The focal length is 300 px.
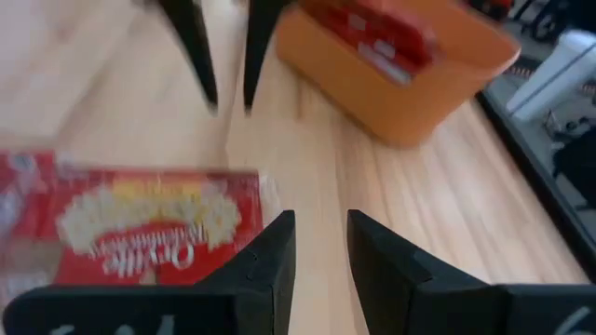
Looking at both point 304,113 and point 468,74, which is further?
point 304,113

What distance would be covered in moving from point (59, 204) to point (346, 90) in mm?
288

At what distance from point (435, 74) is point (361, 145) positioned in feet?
0.35

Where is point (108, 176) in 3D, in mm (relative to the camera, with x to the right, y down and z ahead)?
(-149, 6, 238)

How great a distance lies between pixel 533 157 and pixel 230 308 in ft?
1.61

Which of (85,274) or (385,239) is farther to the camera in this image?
(85,274)

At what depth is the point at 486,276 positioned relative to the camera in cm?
28.2

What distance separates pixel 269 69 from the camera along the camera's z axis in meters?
0.39

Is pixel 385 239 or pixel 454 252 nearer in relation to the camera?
pixel 385 239

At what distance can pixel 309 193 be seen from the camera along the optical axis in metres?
0.28

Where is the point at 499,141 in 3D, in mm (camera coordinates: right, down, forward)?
(298, -39, 438)

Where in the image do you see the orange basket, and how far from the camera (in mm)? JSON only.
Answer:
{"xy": [391, 88], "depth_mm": 301}

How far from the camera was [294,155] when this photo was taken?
31.0 cm

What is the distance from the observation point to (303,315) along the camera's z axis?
0.21 m

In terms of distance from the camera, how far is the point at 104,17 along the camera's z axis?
366 mm

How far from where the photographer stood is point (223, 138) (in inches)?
11.72

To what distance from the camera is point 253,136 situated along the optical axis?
0.31 meters

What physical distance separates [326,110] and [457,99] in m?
0.14
